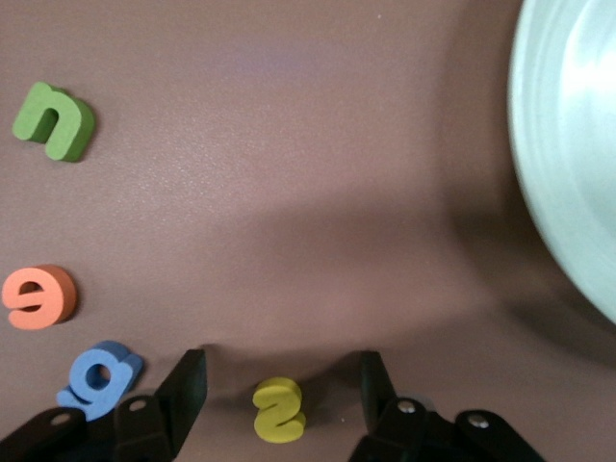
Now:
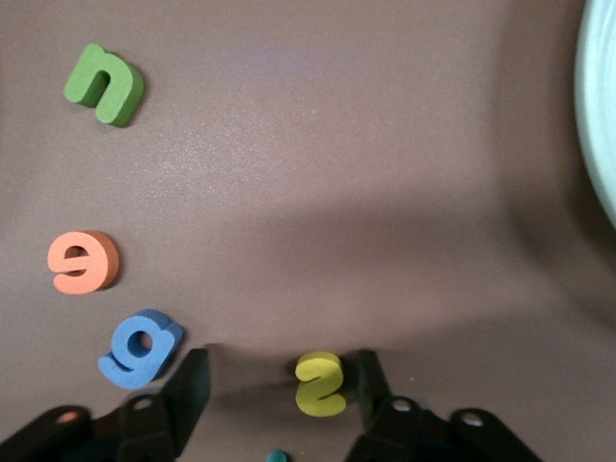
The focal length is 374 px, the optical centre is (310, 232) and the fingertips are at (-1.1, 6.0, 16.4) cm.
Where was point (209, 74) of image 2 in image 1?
[159, 108]
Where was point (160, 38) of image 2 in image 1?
[109, 74]
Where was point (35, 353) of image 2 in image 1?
out of view
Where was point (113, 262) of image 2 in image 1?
[68, 295]
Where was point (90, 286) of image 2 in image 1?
[47, 320]
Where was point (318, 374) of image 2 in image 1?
[274, 402]
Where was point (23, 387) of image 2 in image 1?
out of view
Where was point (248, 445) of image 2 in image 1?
out of view
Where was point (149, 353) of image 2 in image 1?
[108, 386]
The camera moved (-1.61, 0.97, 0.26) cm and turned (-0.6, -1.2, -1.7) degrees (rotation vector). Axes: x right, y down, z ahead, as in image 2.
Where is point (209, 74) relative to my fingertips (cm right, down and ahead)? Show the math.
In image 1: (159, 108)
Lens distortion: small
Corrected for the turn = (159, 108) rotated by (0.6, 1.2, 1.7) degrees = (171, 100)
Disparity in x = 171 - 209 = -38 px
Pixels from centre = 171 - 310 = -139 px
Depth = (focal length * move right - pixels from centre * move ahead) / disparity = (374 * (-1.61) - (-139) * 0.26) / (-38) = (-602.14 - (-36.14)) / (-38) = -566 / (-38) = 14.9 cm
Right of the camera = (x - centre x) * depth / focal length = (209 - 310) * 14.9 / 374 = -4.0 cm
Down from the camera = (y - centre y) * depth / focal length = (74 - 232) * 14.9 / 374 = -6.3 cm
Offset = (right, down, depth) - fingertips = (-4.0, -6.3, 14.9) - (-1.1, 6.0, 16.4) = (-2.9, -12.3, -1.5) cm
Between the fingers? no
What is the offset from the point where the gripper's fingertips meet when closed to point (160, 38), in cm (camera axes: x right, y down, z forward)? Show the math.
In image 1: (109, 74)
Lens distortion: small
Corrected for the turn = (109, 74) rotated by (0.6, 1.2, 1.7) degrees = (123, 65)
Disparity in x = 123 - 160 = -37 px
Pixels from centre = 123 - 310 = -187 px
Depth = (focal length * move right - pixels from centre * move ahead) / disparity = (374 * (-1.61) - (-187) * 0.26) / (-37) = (-602.14 - (-48.62)) / (-37) = -553.52 / (-37) = 15.0 cm
Right of the camera = (x - centre x) * depth / focal length = (160 - 310) * 15.0 / 374 = -6.0 cm
Down from the camera = (y - centre y) * depth / focal length = (38 - 232) * 15.0 / 374 = -7.8 cm
Offset = (right, down, depth) - fingertips = (-6.0, -7.8, 15.0) - (-1.1, 6.0, 16.4) = (-4.9, -13.8, -1.4) cm
Between the fingers? no
